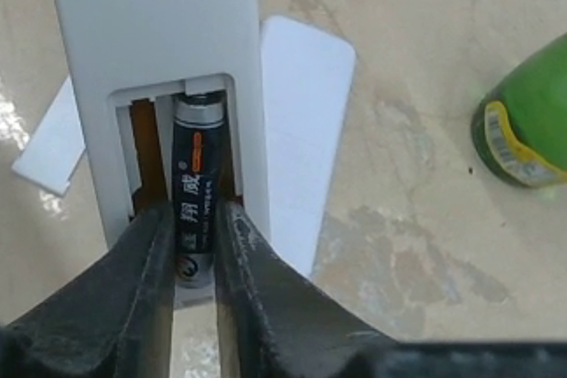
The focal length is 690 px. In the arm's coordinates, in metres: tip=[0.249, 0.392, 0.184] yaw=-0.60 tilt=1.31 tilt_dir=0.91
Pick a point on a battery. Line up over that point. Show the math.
Battery: at (198, 112)
Where the gripper would land: (193, 214)
Gap right in the picture ≈ -0.005 m
Gap up in the picture ≈ 0.011 m
Picture right, in the arm's axes = (cos(yaw), sin(yaw)) = (cos(-0.60), sin(-0.60)) = (0.825, -0.565)
Picture up, in the arm's axes = (-sin(yaw), cos(yaw)) = (0.565, 0.825)
Move = gap right * picture right + gap up * picture up = -0.005 * (0.825, -0.565) + 0.011 * (0.565, 0.825) = (0.002, 0.012) m
Target = tip + move = (0.249, 0.392) + (0.002, 0.012) = (0.251, 0.404) m
Distance to move = sqrt(0.002^2 + 0.012^2) = 0.012 m
Lined up already (within 0.02 m)? 0.012 < 0.02, so yes
